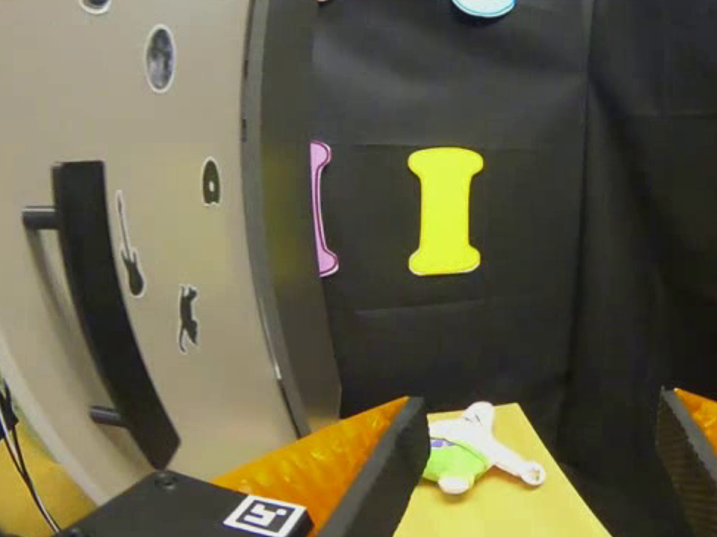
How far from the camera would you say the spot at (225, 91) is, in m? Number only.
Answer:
0.364
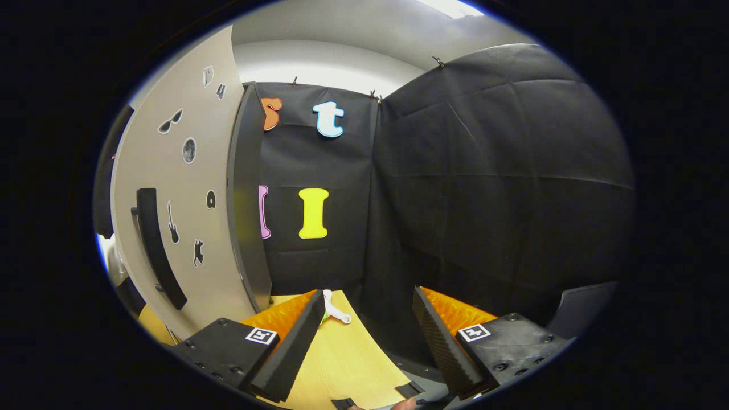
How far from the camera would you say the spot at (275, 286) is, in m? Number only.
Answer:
0.850
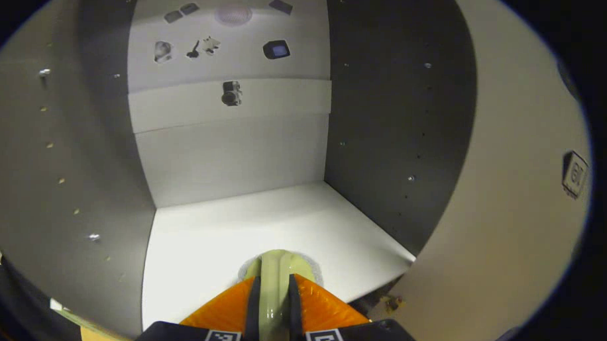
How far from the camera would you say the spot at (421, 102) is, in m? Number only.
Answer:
0.213
